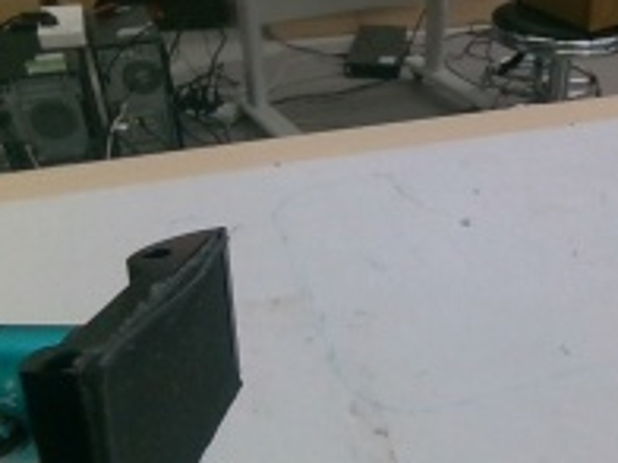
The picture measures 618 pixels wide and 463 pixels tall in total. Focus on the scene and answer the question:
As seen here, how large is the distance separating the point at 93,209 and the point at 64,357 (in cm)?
33.6

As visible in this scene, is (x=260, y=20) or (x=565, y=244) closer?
(x=565, y=244)

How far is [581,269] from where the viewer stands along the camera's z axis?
1.032 feet

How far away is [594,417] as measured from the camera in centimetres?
23.9

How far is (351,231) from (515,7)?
50.22 inches

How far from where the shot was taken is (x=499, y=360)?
26.9 cm

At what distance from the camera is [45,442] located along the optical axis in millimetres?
69

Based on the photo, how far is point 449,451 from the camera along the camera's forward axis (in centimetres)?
23.5

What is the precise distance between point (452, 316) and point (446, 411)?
2.13 inches

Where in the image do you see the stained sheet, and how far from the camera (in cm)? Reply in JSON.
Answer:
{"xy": [483, 332], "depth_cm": 28.4}

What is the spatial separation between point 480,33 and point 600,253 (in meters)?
2.428

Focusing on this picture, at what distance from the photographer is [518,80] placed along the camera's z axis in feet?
5.913

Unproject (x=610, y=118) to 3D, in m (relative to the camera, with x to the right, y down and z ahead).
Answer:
(0.216, -0.082, 0.466)

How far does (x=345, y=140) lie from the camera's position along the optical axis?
0.464 metres

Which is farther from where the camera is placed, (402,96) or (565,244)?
(402,96)

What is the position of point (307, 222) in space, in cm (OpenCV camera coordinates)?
(0.1, -0.5, 36.8)

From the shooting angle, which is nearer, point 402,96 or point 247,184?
point 247,184

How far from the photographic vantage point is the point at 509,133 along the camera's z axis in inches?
17.35
